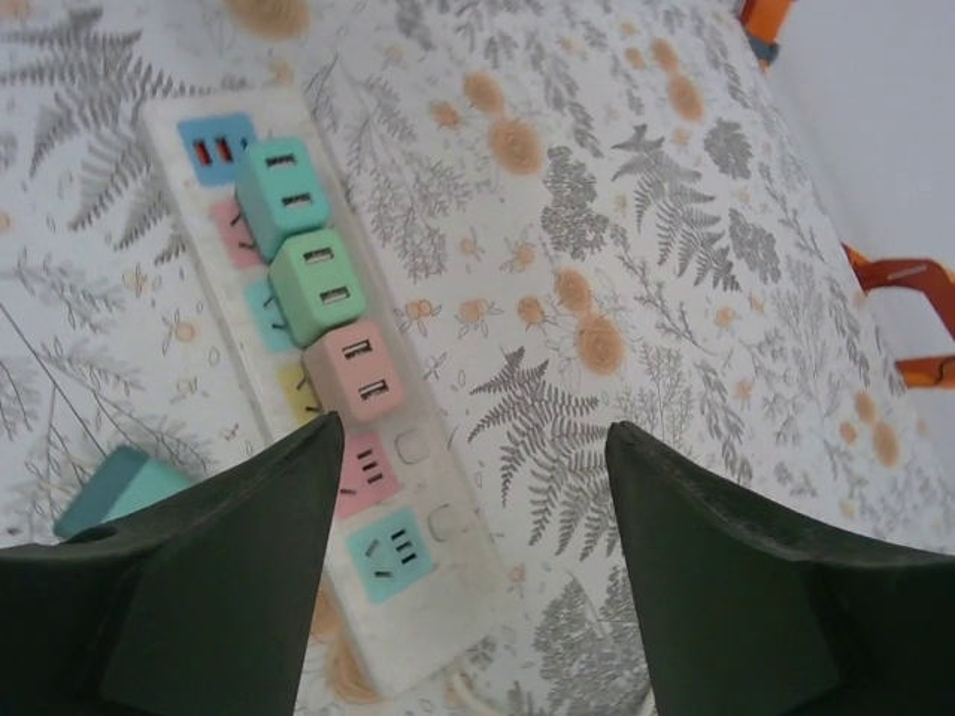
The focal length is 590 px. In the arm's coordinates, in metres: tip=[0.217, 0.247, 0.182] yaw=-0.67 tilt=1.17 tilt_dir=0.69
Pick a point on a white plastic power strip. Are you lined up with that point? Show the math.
White plastic power strip: at (409, 634)
Going straight down, the gripper lands at: (321, 468)
Offset right in the picture ≈ 0.039 m
Offset up in the picture ≈ -0.077 m
Picture right, in the arm's axes = (cos(yaw), sin(yaw)) = (cos(-0.67), sin(-0.67)) = (0.784, -0.621)
Picture up, in the arm's axes = (-sin(yaw), cos(yaw)) = (0.621, 0.784)
Move = offset right × picture right + offset up × picture up = 0.039 × (0.784, -0.621) + (-0.077) × (0.621, 0.784) = (-0.017, -0.085) m
Goal = tip + move = (0.217, 0.247) + (-0.017, -0.085) = (0.200, 0.162) m
Distance to move = √((-0.017)² + (-0.085)²) = 0.087 m
Lined up (within 0.02 m)? 0.087 ≥ 0.02, so no
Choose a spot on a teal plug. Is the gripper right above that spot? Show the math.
Teal plug: at (317, 290)
Going straight down, the gripper lands at: (321, 468)
Offset right in the picture ≈ -0.024 m
Offset up in the picture ≈ 0.067 m
Picture right, in the arm's axes = (cos(yaw), sin(yaw)) = (cos(-0.67), sin(-0.67)) = (0.784, -0.621)
Picture up, in the arm's axes = (-sin(yaw), cos(yaw)) = (0.621, 0.784)
Move = offset right × picture right + offset up × picture up = -0.024 × (0.784, -0.621) + 0.067 × (0.621, 0.784) = (0.023, 0.067) m
Goal = tip + move = (0.217, 0.247) + (0.023, 0.067) = (0.240, 0.314) m
Distance to move = √(0.023² + 0.067²) = 0.071 m
Lined up (within 0.02 m)? 0.071 ≥ 0.02, so no
